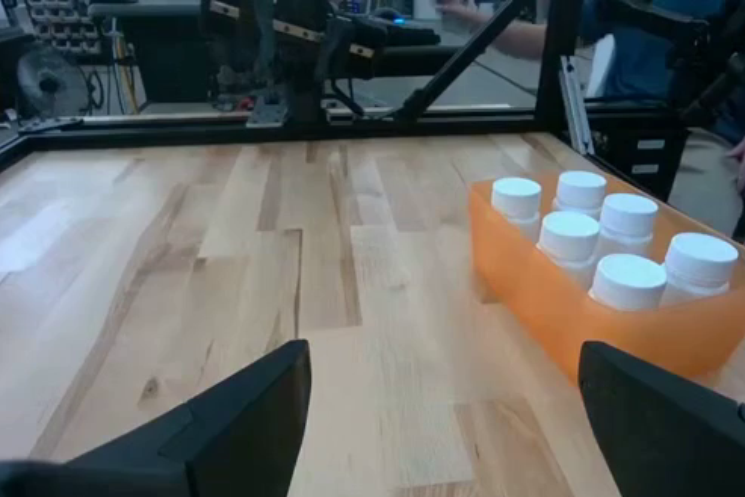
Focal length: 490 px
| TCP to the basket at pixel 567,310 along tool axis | 0.165 m |
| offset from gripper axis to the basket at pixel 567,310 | right by 0.085 m and down by 0.060 m |
